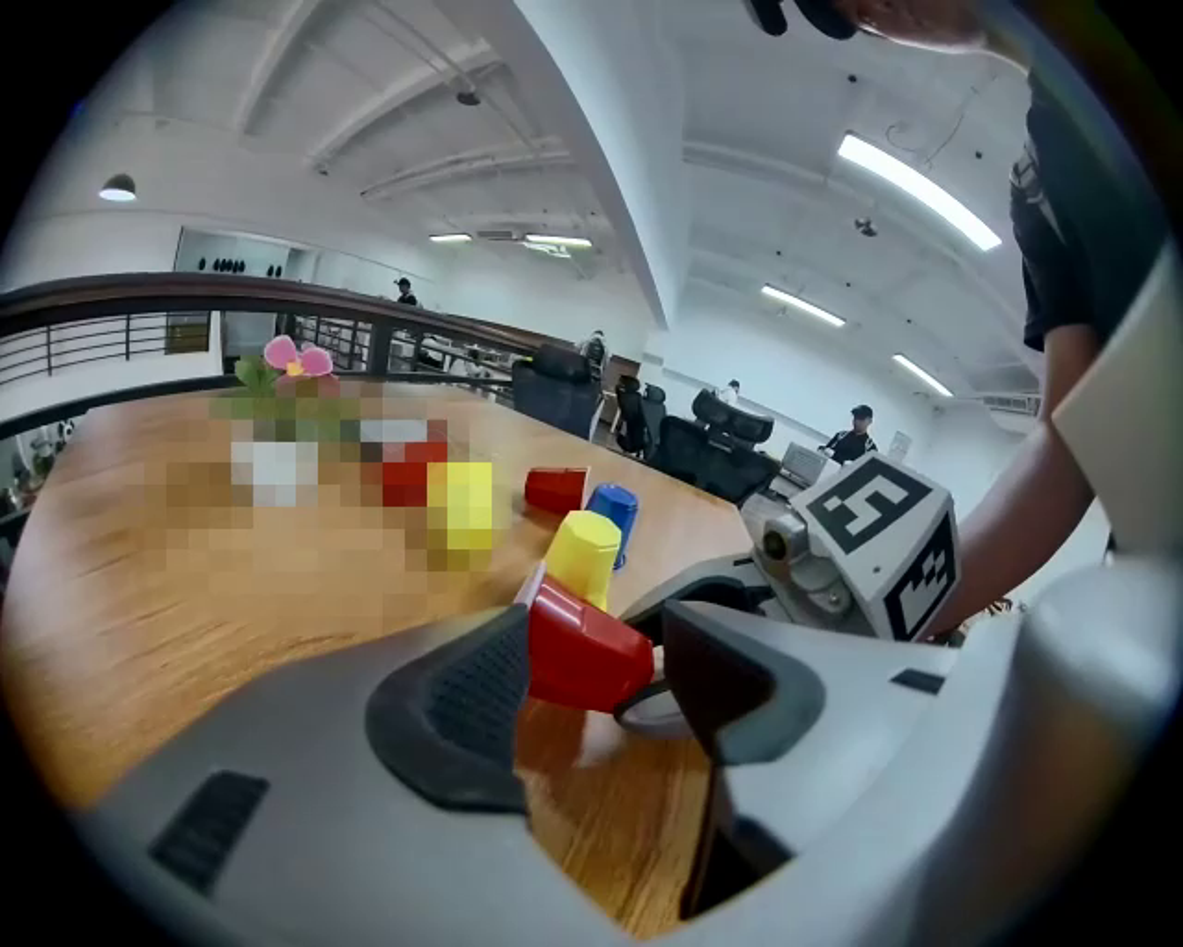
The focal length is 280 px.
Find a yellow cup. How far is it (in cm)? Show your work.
Location: (585, 548)
Edge pixels: (553, 538), (613, 568)
Span in the image = sqrt((613 - 553)**2 + (568 - 538)**2) = 67 px
Physical span ~ 4.9 cm
Distance from the camera = focal length * physical span / span in the image = 280 * 4.9 / 67 = 20.5 cm
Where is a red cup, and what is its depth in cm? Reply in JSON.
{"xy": [551, 489], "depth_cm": 33.8}
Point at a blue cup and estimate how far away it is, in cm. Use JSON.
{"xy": [610, 502], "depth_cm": 27.1}
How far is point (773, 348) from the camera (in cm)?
393.3
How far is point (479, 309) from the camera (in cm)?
495.4
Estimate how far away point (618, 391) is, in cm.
279.2
